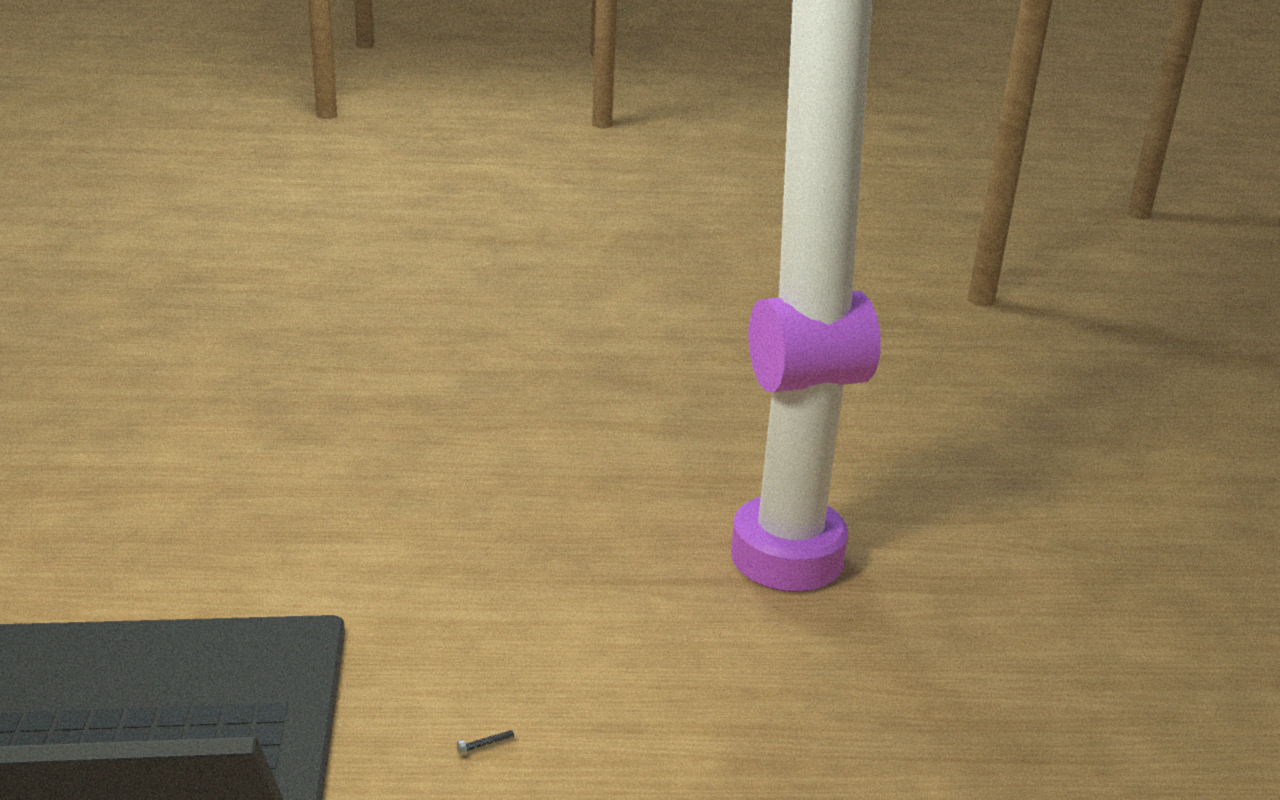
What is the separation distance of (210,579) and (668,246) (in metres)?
0.720

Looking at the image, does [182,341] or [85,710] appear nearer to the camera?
[85,710]

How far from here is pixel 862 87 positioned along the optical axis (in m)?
0.818

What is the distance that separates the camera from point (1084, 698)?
861 mm

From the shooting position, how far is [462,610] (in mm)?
910

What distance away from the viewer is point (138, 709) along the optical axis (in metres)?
0.793

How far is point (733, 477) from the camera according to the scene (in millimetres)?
1076

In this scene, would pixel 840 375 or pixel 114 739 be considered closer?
pixel 114 739

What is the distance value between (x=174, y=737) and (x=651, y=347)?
62.2cm

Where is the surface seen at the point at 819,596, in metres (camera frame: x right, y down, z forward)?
(0.126, 0.138, 0.943)

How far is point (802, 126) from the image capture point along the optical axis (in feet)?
2.701

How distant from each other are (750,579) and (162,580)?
16.09 inches

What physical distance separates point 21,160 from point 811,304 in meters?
1.190

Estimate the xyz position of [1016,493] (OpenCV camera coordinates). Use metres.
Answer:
(0.301, 0.075, 1.075)

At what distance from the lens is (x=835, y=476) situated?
1.084 m

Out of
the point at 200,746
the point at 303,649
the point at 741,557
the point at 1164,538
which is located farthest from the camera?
the point at 1164,538

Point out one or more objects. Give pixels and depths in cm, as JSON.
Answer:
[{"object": "bolt", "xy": [482, 742], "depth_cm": 79.2}]

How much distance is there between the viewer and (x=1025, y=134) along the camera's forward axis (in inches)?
51.54
